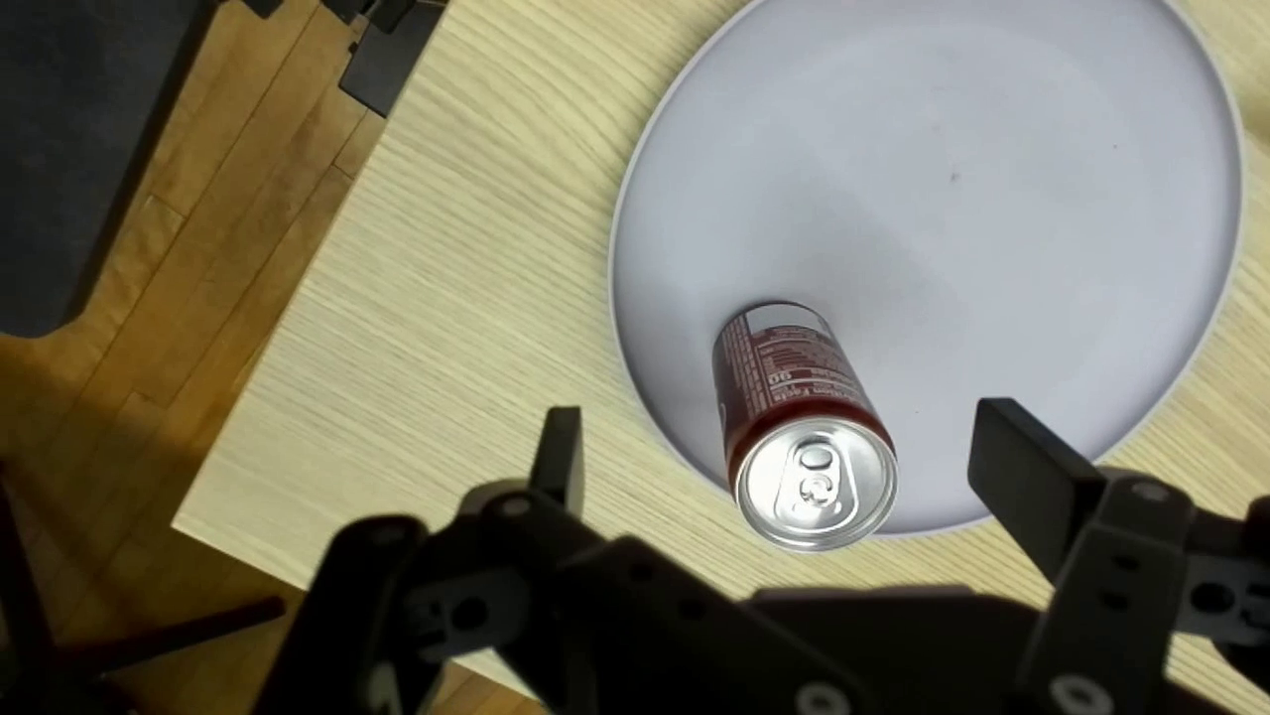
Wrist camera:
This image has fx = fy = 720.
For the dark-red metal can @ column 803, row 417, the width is 5.3 cm.
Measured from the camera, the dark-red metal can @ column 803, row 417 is 23.1 cm away.
